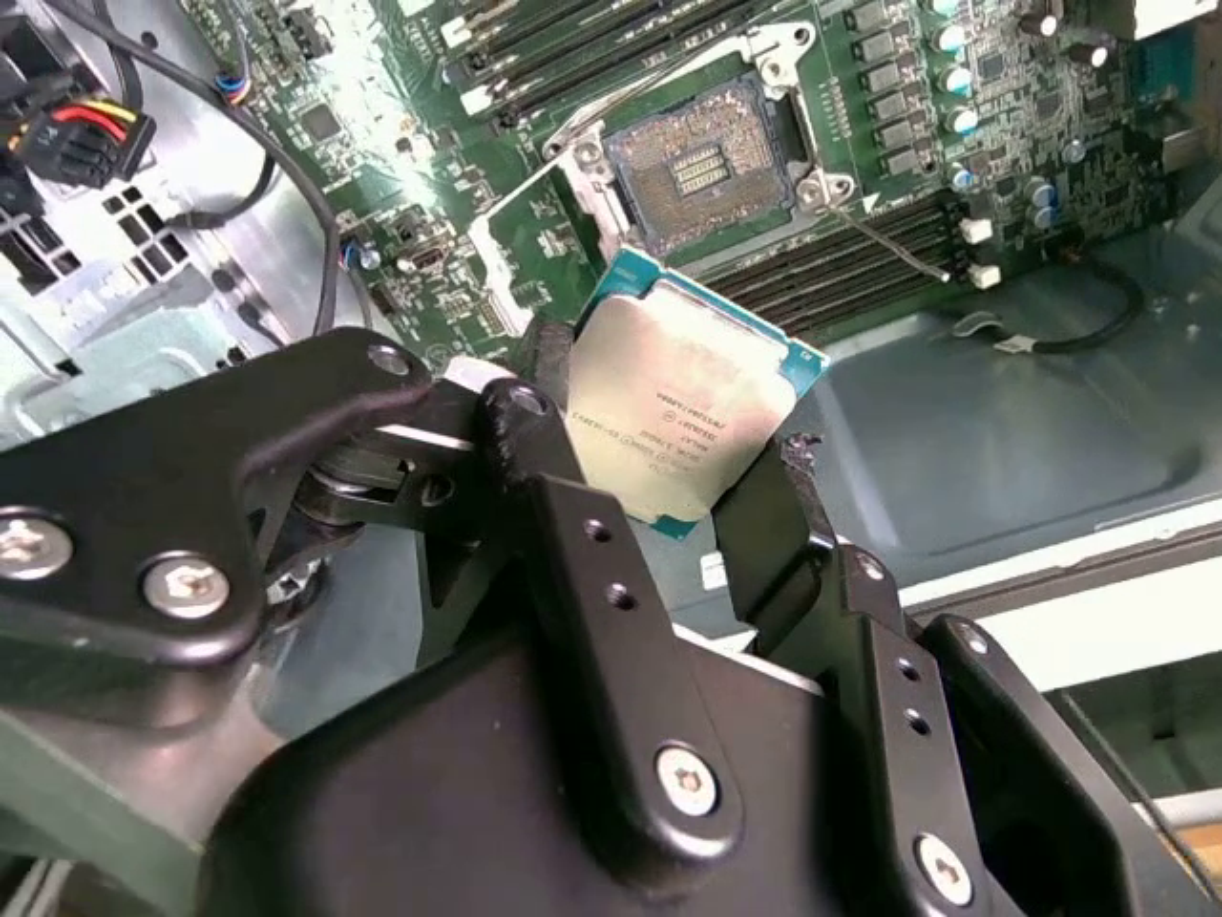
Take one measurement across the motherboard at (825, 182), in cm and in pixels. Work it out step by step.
Real size ≈ 32.0 cm
Endpoints: (317, 182), (1171, 182)
Size in the image = 1171 - 317 = 854 px
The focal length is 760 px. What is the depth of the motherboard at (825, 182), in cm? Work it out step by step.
Distance from the camera = focal length · real size / size in the image = 760 · 32.0 / 854 = 28.5 cm
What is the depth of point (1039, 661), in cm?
20.2
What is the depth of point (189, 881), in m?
0.055
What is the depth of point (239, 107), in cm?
26.8
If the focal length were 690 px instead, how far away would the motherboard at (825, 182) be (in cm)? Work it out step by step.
Distance from the camera = focal length · real size / size in the image = 690 · 32.0 / 854 = 25.9 cm
